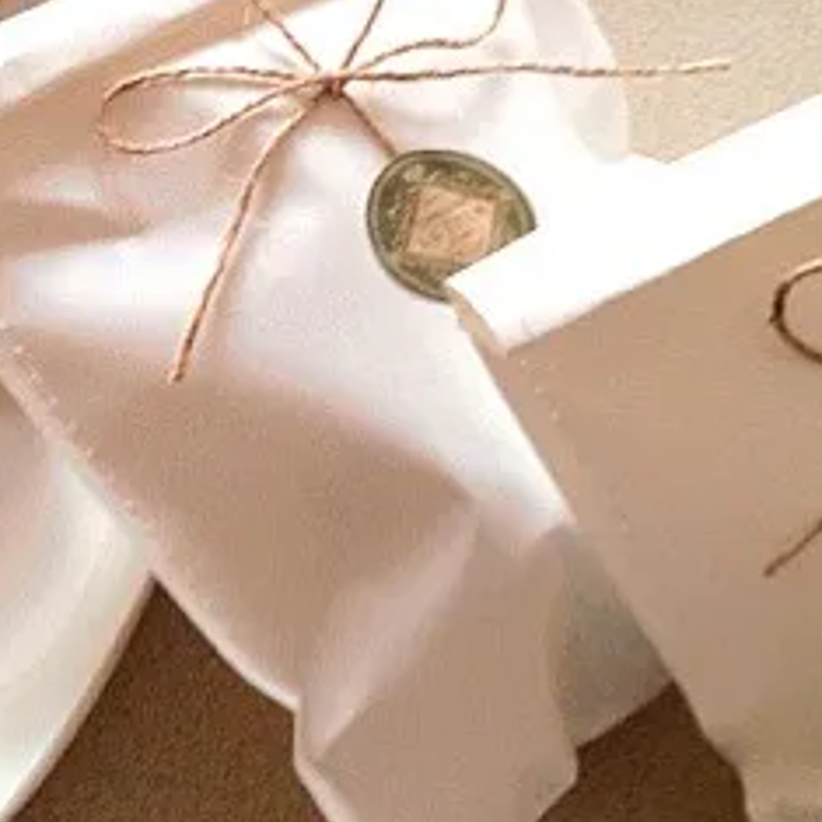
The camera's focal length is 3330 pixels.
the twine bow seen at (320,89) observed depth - 522mm
